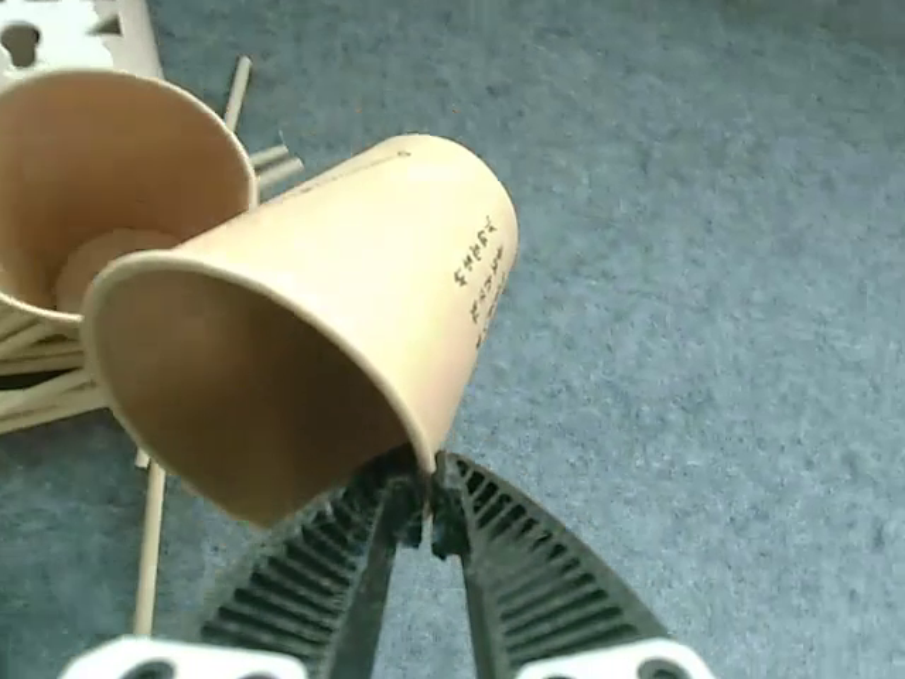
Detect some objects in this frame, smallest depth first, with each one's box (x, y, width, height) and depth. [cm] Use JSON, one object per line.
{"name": "white plastic part", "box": [0, 0, 163, 89], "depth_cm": 19.3}
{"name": "wooden stick", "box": [0, 369, 92, 50], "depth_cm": 22.9}
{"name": "wooden stick", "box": [0, 310, 34, 28], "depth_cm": 23.3}
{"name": "wooden stick", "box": [0, 323, 58, 36], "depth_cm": 23.7}
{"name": "wooden stick", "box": [133, 461, 32, 174], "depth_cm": 23.7}
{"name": "wooden stick", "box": [0, 389, 106, 45], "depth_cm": 24.0}
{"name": "wooden stick", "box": [16, 338, 67, 21], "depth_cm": 24.1}
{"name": "wooden stick", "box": [0, 354, 83, 22], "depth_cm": 24.4}
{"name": "wooden stick", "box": [249, 144, 41, 24], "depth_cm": 28.7}
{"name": "wooden stick", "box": [257, 157, 47, 33], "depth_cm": 28.8}
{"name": "wooden stick", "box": [223, 55, 29, 77], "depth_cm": 29.4}

